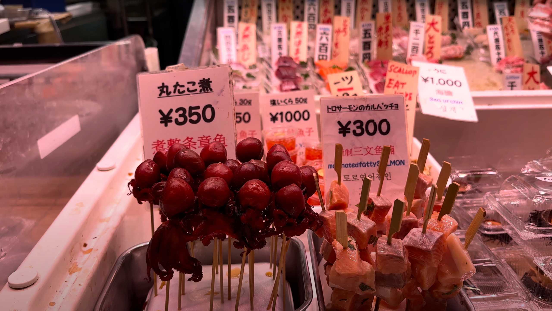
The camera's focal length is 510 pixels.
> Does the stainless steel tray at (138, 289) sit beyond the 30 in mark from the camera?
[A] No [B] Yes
[A] No
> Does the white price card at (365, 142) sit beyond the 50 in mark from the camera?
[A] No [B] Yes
[A] No
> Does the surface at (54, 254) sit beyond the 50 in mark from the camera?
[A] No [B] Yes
[A] No
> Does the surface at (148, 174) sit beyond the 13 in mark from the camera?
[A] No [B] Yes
[B] Yes
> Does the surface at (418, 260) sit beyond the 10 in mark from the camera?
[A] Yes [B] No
[A] Yes
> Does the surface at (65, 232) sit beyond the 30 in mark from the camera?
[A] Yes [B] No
[B] No
